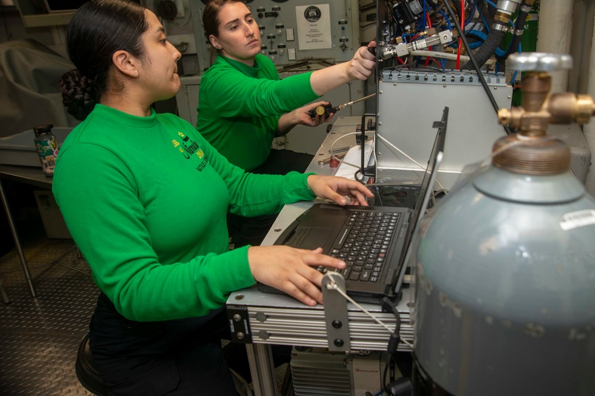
> Estimate the distance between the camera and the laptop keyboard. Answer in a sentence.
The camera sees the laptop keyboard at a depth of 1064 mm.
> Estimate the distance between the camera and the black laptop. Answer in a sentence.
The camera sees the black laptop at a depth of 1101 mm.
> Estimate the distance between the camera and the spot at pixel <587, 253>. Answer in a sentence.
The camera sees the spot at pixel <587, 253> at a depth of 621 mm.
> Estimate the distance between the camera and the red wire at <460, 25>. Answer in a sentence.
The camera sees the red wire at <460, 25> at a depth of 1382 mm.
